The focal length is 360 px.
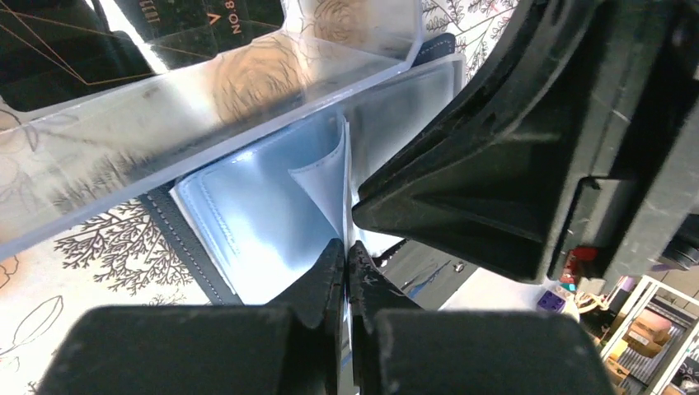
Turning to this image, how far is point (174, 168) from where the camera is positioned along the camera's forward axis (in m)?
0.120

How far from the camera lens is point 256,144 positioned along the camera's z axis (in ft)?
0.449

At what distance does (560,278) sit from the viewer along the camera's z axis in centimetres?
12.7

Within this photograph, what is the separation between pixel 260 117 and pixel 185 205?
0.142 feet

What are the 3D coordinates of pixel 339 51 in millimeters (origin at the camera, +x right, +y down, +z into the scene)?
(-5, -62, 145)

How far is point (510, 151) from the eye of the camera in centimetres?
11.0

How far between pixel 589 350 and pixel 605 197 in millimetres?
85

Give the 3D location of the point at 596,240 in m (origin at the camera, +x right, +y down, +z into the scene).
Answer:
(0.078, 0.013, 0.112)

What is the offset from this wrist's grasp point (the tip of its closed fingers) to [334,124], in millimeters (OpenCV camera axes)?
(-5, -51, 2)

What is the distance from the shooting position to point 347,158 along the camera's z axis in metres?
0.147

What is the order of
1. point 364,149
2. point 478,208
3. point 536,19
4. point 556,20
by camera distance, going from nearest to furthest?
point 556,20
point 536,19
point 478,208
point 364,149

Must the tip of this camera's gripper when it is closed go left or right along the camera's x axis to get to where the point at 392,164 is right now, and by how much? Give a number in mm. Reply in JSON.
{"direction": "right", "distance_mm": 19}

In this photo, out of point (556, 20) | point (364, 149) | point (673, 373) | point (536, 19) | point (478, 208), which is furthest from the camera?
point (673, 373)

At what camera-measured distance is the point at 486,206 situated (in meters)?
0.126

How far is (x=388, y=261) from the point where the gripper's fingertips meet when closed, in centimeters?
9.8

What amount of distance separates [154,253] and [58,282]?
0.029m

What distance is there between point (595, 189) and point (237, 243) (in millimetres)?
130

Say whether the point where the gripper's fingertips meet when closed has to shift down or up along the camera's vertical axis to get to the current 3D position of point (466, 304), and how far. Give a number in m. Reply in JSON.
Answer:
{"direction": "down", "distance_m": 0.092}

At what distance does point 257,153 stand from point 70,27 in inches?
2.58

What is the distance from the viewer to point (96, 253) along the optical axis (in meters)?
0.120

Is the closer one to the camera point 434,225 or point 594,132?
point 594,132

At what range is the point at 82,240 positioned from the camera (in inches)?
4.56

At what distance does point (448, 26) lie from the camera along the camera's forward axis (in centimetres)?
17.9

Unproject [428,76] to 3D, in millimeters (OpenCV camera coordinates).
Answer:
(38, -62, 176)

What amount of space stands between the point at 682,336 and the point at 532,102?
448.0 centimetres

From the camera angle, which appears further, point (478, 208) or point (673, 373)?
point (673, 373)

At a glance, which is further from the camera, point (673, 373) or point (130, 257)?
point (673, 373)
